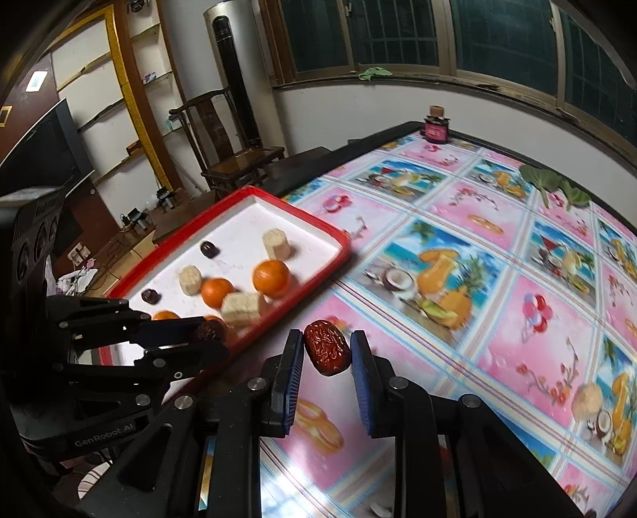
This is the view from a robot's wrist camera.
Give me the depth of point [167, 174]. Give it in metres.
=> Approx. 1.507 metres.
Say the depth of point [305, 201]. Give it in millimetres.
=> Approx. 361 millimetres.
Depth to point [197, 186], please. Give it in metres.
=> Approx. 1.803 metres.
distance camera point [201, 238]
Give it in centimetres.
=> Approx. 32.2 centimetres.
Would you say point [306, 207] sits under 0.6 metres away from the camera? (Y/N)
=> Y.
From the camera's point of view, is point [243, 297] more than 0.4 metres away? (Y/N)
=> N.
